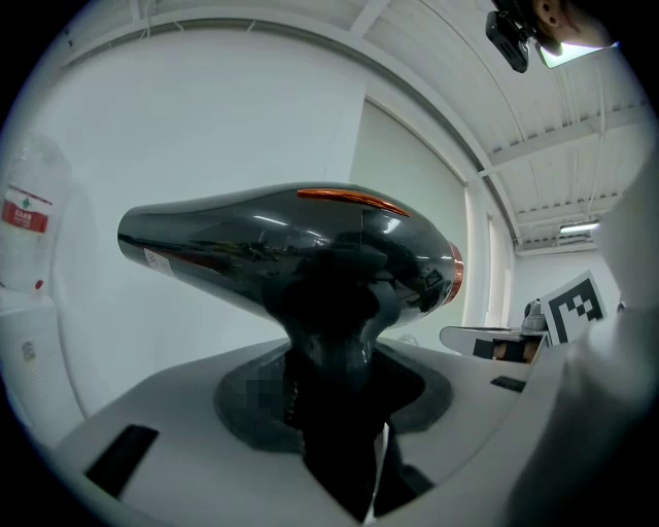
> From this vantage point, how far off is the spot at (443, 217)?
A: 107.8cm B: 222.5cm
A
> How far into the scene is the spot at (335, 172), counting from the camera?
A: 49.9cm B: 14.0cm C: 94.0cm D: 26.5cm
A
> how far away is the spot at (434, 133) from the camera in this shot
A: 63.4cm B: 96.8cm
B
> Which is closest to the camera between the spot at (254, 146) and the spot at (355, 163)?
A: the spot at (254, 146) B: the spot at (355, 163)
A
